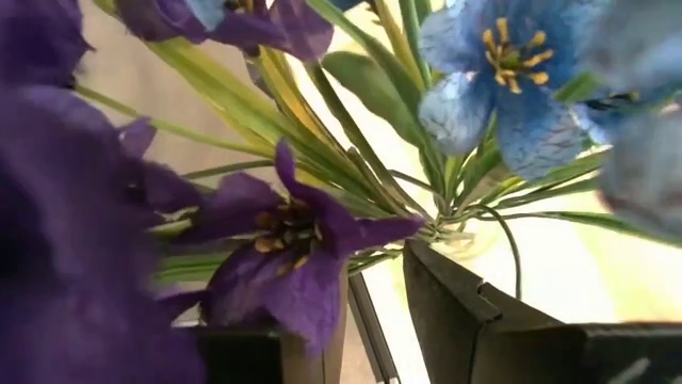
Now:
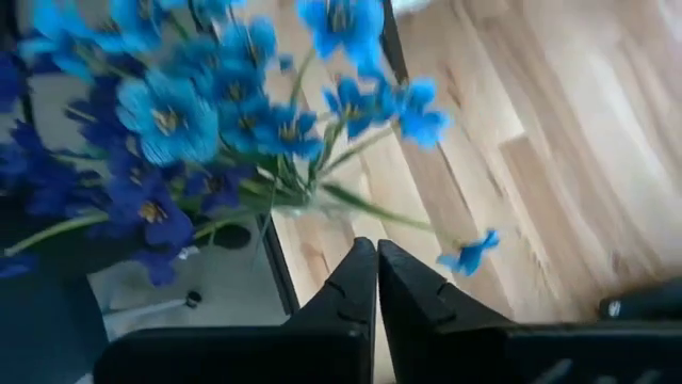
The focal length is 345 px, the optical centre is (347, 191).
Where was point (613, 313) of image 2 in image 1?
out of view
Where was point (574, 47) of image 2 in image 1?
out of view
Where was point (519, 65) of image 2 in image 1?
out of view
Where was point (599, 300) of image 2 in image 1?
out of view
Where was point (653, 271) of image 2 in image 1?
out of view
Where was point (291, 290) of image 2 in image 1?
[383, 346]
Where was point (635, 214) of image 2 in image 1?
out of view
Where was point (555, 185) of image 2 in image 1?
out of view
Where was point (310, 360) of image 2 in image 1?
on the gripper
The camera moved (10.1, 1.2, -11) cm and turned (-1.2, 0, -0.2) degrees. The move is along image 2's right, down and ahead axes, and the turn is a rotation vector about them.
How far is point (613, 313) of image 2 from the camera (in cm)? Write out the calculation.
In image 1: out of view, so can't triangulate
Depth by eye ≈ 31.6 cm
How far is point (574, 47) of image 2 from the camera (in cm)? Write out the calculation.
In image 1: out of view, so can't triangulate
Depth by eye ≈ 37.3 cm
